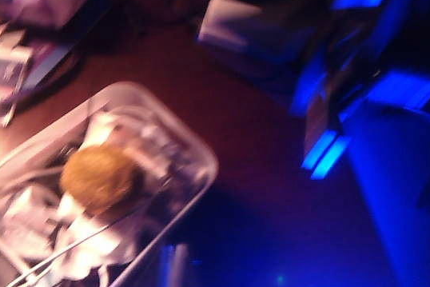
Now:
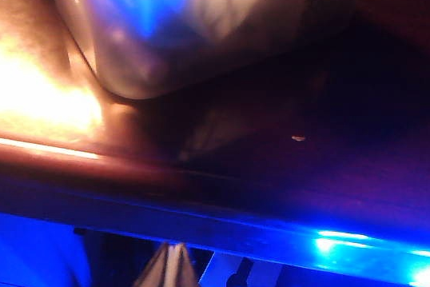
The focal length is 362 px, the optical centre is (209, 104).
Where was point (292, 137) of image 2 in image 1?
out of view
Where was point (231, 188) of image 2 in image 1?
out of view
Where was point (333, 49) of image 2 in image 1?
[189, 230]
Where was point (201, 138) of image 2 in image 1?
out of view
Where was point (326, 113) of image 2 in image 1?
out of view
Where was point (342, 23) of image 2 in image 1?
[193, 208]
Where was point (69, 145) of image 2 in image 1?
out of view
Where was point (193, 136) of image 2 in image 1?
out of view
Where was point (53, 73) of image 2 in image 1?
out of view
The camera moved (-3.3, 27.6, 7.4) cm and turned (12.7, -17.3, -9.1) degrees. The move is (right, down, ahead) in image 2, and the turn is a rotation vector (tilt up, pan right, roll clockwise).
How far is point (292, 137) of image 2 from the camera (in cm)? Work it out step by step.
Match in image 1: out of view, so can't triangulate
Estimated depth ≈ 22.3 cm
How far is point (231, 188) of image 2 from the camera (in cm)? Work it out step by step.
Match in image 1: out of view, so can't triangulate
Estimated depth ≈ 19.7 cm
